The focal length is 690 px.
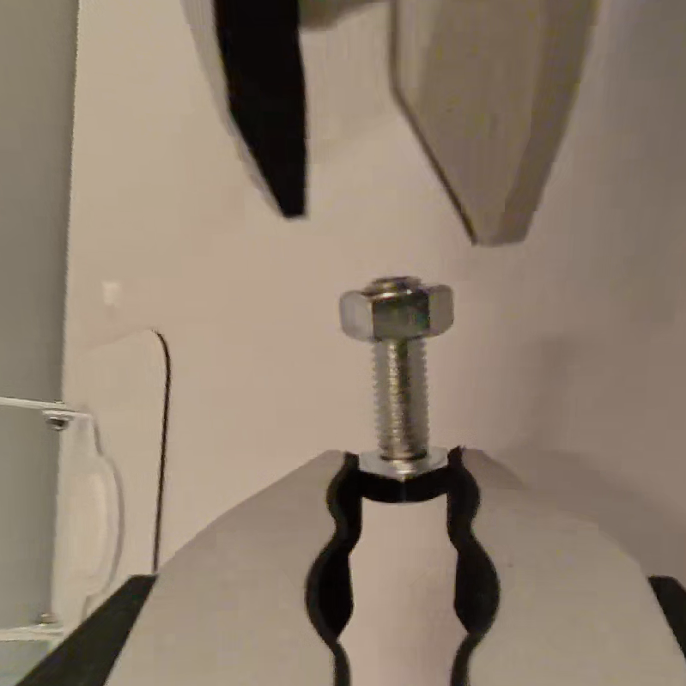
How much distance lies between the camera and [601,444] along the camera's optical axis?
6.39 inches

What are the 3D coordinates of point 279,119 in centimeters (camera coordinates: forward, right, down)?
(13.8, -1.0, -3.6)

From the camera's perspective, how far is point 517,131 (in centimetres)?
8.9

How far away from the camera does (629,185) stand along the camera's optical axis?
0.17m

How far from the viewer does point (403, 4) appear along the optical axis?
0.295 feet

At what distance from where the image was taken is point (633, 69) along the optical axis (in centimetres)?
18.3

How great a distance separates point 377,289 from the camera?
114 mm

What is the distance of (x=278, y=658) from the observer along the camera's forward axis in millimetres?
77

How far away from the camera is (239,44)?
13.2 centimetres

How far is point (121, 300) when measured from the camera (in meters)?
0.46
